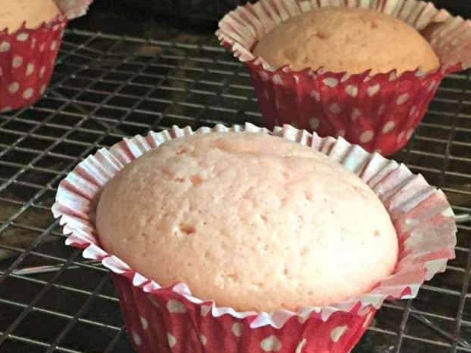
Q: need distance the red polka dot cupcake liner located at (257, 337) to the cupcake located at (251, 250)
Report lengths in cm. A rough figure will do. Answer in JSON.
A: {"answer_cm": 2}
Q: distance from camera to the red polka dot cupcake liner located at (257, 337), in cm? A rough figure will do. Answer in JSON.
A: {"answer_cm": 27}
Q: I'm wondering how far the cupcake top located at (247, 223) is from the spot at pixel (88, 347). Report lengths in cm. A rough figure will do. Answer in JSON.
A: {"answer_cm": 5}
